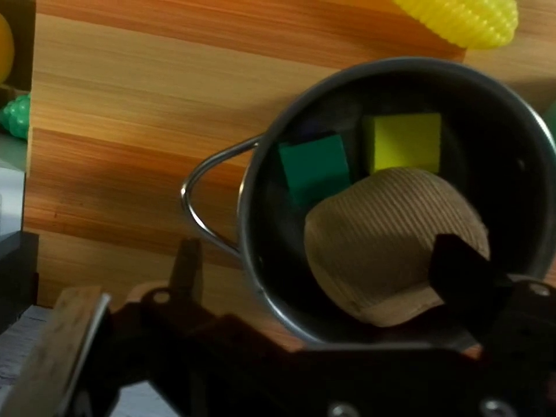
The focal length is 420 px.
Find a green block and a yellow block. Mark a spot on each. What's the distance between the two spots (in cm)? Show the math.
Green block: at (315, 165), depth ≈ 19.7 cm
Yellow block: at (406, 139), depth ≈ 19.6 cm
Offset across the image ≈ 4.4 cm
Depth offset = 19.7 − 19.6 = 0.1 cm
Distance = √(offset across the image² + depth offset²) = √(4.4² + 0.1²) = 4.4 cm
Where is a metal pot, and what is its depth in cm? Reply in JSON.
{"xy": [248, 203], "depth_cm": 18.0}
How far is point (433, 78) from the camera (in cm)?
18.1
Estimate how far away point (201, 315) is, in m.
0.098
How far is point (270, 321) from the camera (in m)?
0.285
